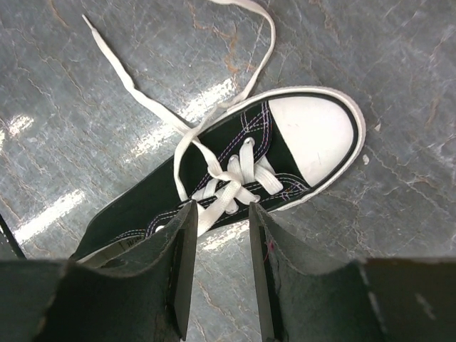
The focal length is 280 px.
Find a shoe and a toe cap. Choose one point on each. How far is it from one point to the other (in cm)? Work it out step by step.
Shoe: at (279, 144), depth ≈ 19.4 cm
Toe cap: at (314, 125), depth ≈ 19.0 cm
Difference in the image plane ≈ 2.6 cm
Depth difference = 19.4 − 19.0 = 0.4 cm
Distance = √(difference in the image plane² + depth difference²) = √(2.6² + 0.4²) = 2.6 cm
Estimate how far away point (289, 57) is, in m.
0.230
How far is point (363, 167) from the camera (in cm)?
22.8
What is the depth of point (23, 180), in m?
0.294
